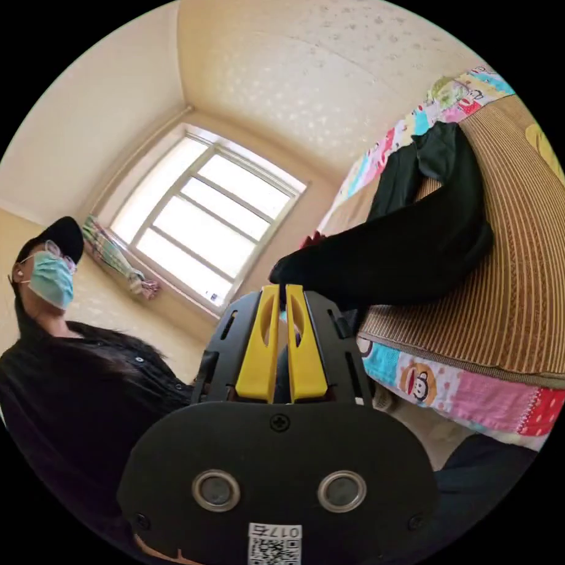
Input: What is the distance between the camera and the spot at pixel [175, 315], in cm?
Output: 166.6 cm or so.
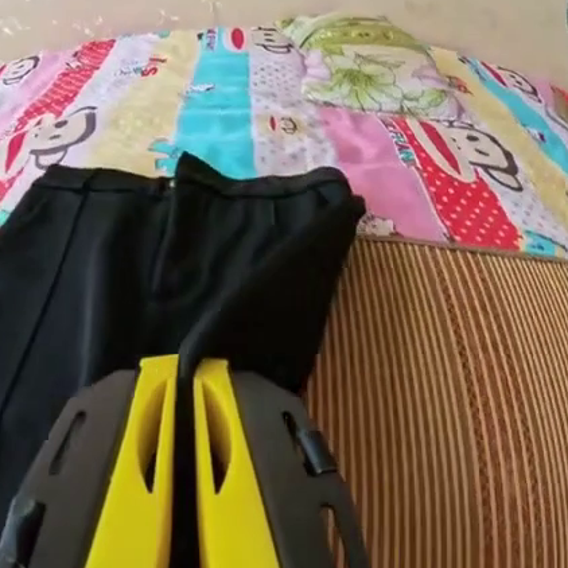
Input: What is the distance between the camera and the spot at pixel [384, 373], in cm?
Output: 31.3 cm or so.
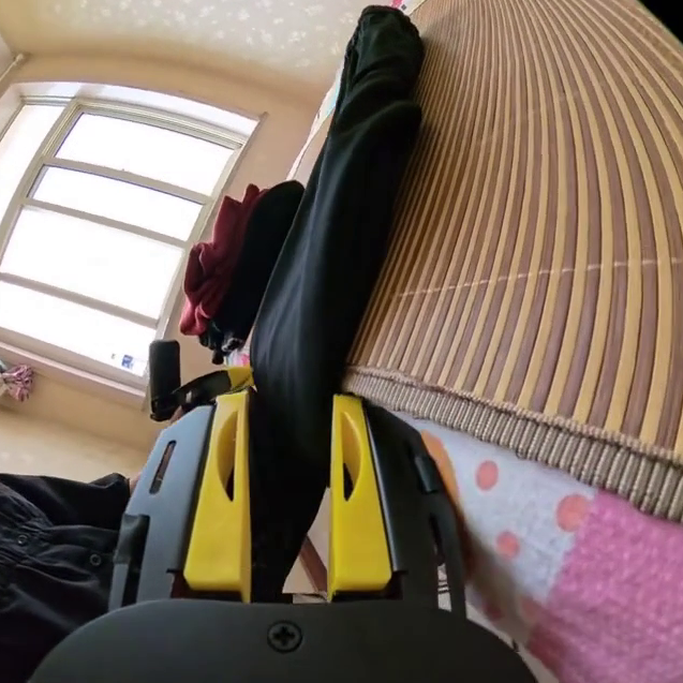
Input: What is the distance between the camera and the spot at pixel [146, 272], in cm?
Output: 161.8 cm or so.
